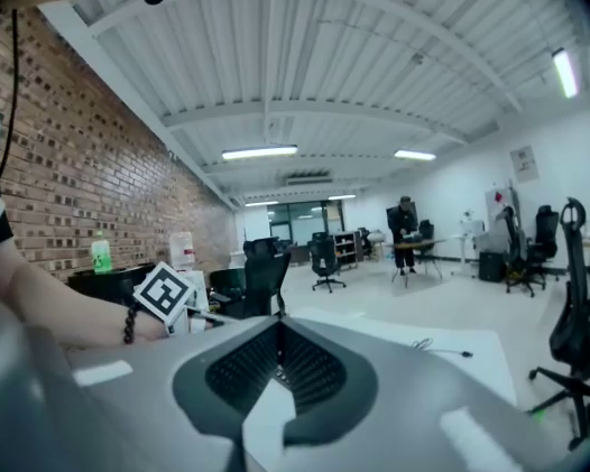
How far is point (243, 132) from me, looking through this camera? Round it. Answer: Roughly 97 in.
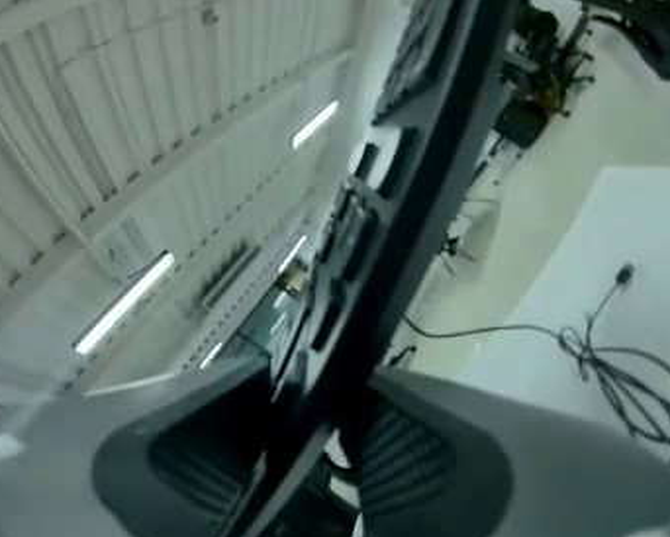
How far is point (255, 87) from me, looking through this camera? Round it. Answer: Roughly 107 in.
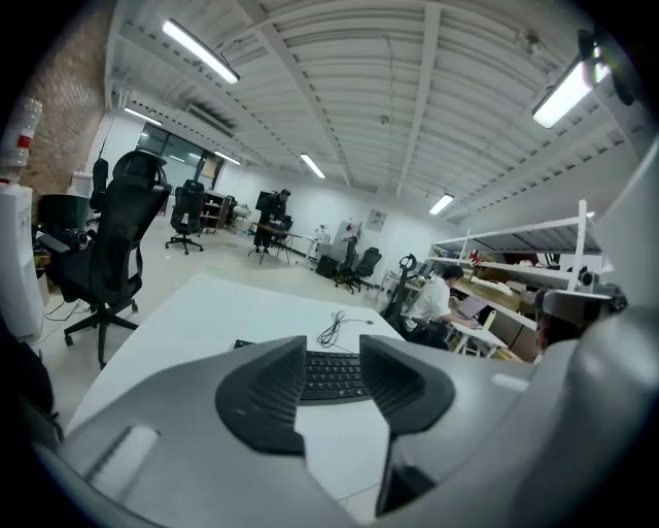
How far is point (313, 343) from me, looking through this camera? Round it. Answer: Roughly 16 in.
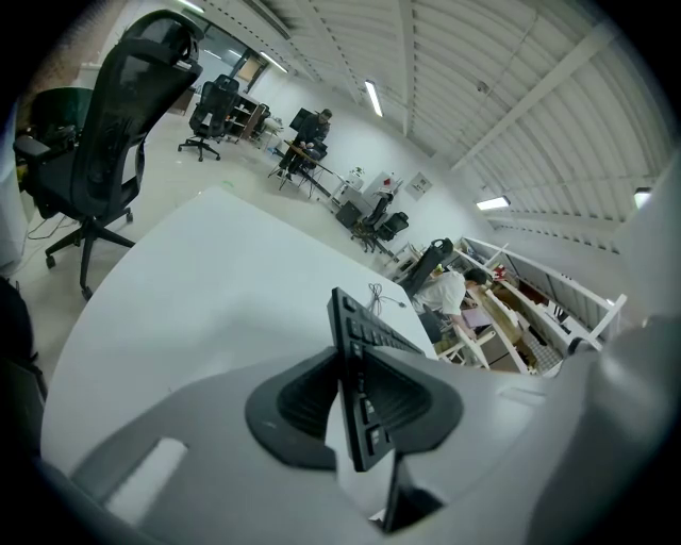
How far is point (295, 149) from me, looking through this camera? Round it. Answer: Roughly 92 in.
